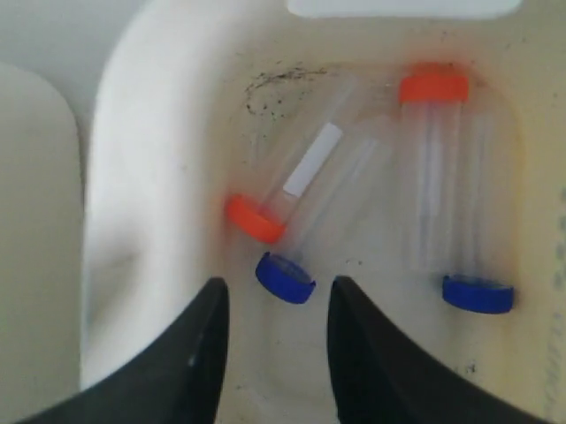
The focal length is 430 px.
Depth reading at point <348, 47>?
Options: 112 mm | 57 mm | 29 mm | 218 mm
218 mm
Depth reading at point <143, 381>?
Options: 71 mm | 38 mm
71 mm
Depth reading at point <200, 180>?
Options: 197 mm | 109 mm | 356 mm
197 mm
